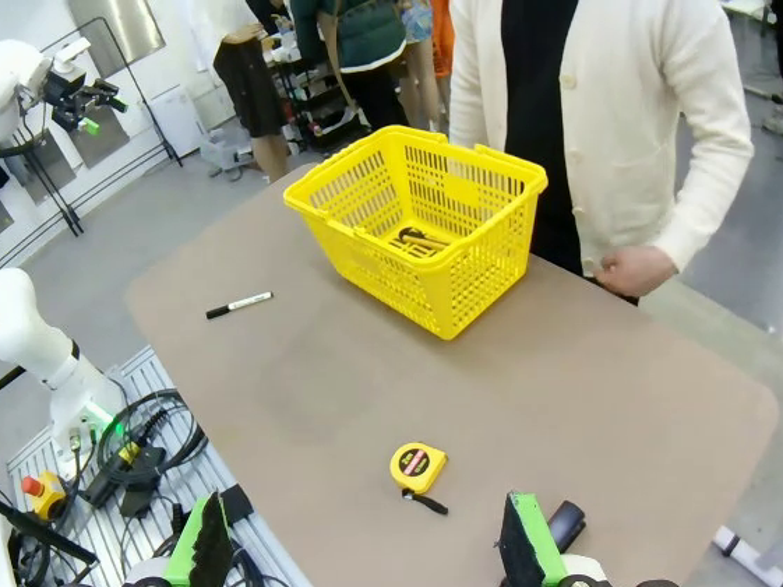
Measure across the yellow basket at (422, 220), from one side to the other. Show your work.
Real span ≈ 27.4 cm
Opposite edges: (368, 291), (457, 147)
Span in the image = √((457 - 368)² + (291 - 147)²) = 169 px
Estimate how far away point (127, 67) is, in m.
3.482
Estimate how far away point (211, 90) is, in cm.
404.8
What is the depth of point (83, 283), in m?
3.112
